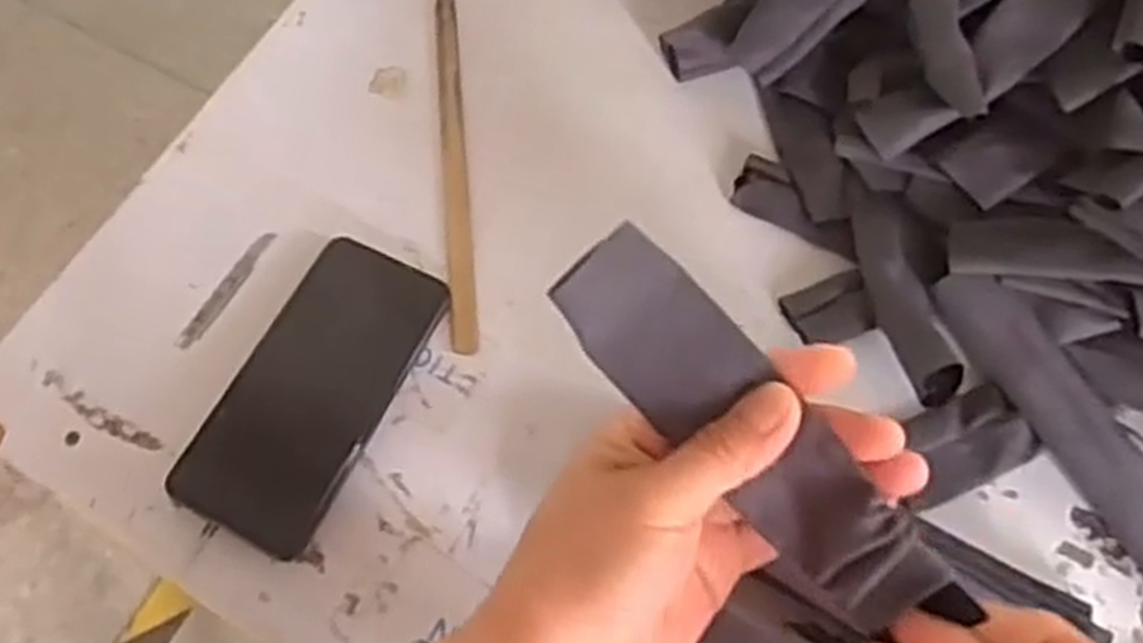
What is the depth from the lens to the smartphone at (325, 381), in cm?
56.6
